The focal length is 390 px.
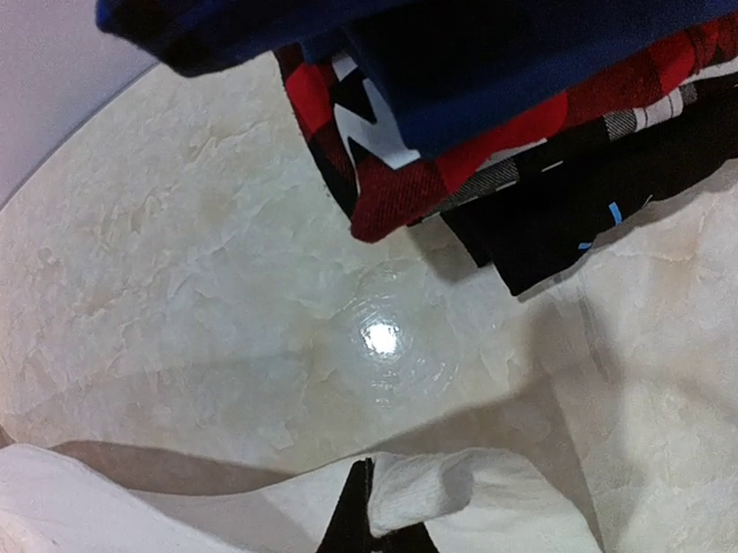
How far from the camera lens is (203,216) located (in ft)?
0.746

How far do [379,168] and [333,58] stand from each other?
5.2cm

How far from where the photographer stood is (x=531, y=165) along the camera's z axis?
0.126 m

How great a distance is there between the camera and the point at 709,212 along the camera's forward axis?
6.18 inches

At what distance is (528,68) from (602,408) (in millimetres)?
157

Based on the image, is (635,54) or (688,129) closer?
(635,54)

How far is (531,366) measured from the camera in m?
0.169

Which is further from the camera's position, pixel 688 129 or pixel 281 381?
pixel 281 381

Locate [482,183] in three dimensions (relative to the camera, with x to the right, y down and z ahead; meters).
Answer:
(0.038, -0.031, 0.129)

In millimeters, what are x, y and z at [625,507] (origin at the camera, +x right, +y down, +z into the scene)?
(127, 116, 144)

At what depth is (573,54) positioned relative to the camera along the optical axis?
0.222 feet

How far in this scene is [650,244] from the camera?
0.164 metres

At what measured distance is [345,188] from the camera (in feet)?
0.364

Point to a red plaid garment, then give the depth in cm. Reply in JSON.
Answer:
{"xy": [461, 160], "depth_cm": 9.0}

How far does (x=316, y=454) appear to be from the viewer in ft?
0.608

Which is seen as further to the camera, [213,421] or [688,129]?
[213,421]

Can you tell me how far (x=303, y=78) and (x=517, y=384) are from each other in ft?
0.522

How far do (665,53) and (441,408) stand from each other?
0.167m
